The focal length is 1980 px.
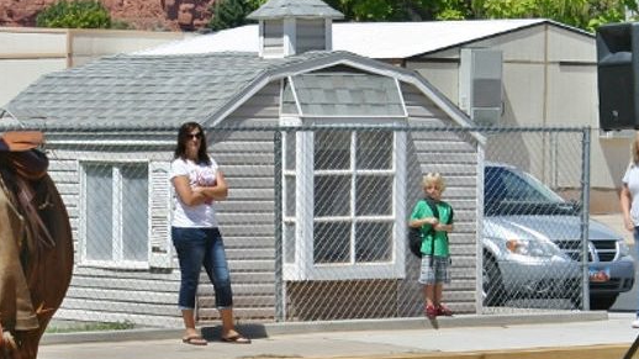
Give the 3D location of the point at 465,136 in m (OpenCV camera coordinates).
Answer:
(1.55, -0.46, 21.04)

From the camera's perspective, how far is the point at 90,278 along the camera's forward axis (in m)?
20.3

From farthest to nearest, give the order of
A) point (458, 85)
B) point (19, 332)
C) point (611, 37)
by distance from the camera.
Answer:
point (458, 85) → point (611, 37) → point (19, 332)

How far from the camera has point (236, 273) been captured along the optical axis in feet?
63.8

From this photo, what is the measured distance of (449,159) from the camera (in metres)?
20.9

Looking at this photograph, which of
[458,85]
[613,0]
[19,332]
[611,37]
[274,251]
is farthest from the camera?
[613,0]

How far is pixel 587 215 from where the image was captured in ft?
69.3

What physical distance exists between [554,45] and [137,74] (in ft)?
70.4

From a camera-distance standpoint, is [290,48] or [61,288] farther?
[290,48]

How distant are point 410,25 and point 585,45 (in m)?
3.84

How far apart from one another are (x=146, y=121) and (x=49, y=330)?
2438 millimetres

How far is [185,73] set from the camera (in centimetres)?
2094

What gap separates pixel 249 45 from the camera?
1258 inches

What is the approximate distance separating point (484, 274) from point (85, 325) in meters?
5.05

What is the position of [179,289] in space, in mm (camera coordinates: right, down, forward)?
(-1343, 1053, 18965)

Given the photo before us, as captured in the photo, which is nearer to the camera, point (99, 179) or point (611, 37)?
point (611, 37)

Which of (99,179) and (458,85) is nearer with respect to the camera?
(99,179)

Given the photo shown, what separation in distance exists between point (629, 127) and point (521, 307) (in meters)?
8.10

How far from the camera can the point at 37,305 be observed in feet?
29.2

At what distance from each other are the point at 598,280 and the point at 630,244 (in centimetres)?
521

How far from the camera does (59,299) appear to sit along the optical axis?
9302 millimetres

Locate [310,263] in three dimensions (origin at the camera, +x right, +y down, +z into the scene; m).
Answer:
(-0.09, 0.84, 19.74)

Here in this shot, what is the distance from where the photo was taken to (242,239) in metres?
19.6
